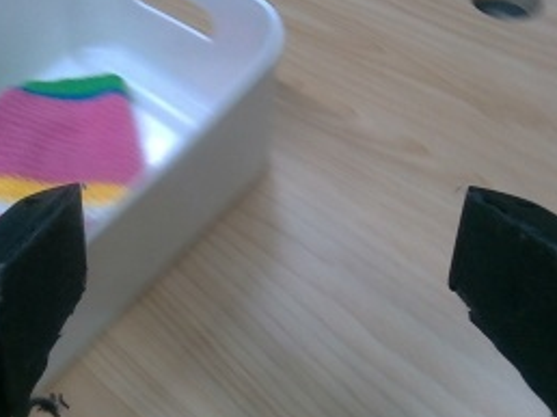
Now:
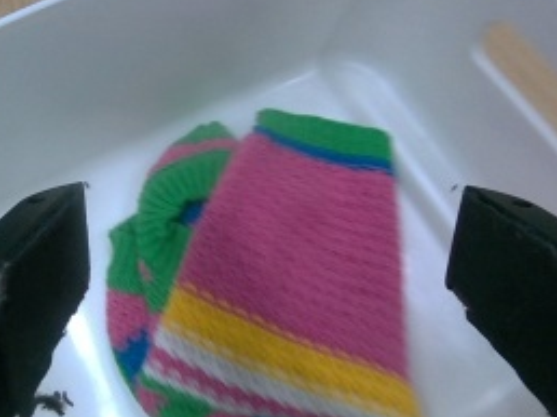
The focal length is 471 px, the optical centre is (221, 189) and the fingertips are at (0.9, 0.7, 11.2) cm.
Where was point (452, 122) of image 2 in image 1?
[156, 54]
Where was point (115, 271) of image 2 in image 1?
out of view
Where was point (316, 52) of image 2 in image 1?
[62, 48]
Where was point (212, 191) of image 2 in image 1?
out of view
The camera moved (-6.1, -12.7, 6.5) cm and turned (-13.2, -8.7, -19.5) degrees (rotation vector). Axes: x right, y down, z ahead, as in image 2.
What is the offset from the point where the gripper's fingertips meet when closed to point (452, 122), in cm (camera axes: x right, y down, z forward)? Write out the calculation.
In image 1: (156, 54)
Lens distortion: small
With the camera's turn undone = (156, 54) rotated by (13.2, 8.7, 19.5) degrees = (297, -75)
Parallax in y = -75 - 122 = -197 px
Pixels from centre = -75 - 189 = -264 px
Depth = (focal length * move down - pixels from centre * move ahead) / parallax = (471 * (-12.7) - (-264) * 6.5) / (-197) = (-5981.7 - (-1716)) / (-197) = -4265.7 / (-197) = 21.7 cm
Right of the camera = (x - centre x) * depth / focal length = (452 - 221) * 21.7 / 471 = 10.6 cm
Down from the camera = (y - centre y) * depth / focal length = (122 - 189) * 21.7 / 471 = -3.1 cm
Offset = (right, down, depth) - fingertips = (10.6, -3.1, 21.7) - (0.9, 0.7, 11.2) = (9.7, -3.8, 10.5) cm
Between the fingers? no
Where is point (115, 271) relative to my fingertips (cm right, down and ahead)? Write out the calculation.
In image 1: out of view, so can't triangulate
Depth by eye ~ 20.7 cm
Right of the camera = (x - centre x) * depth / focal length = (115 - 221) * 20.7 / 471 = -4.7 cm
Down from the camera = (y - centre y) * depth / focal length = (271 - 189) * 20.7 / 471 = 3.6 cm
Offset = (right, down, depth) - fingertips = (-4.7, 3.6, 20.7) - (0.9, 0.7, 11.2) = (-5.6, 2.9, 9.5) cm
Between the fingers? no
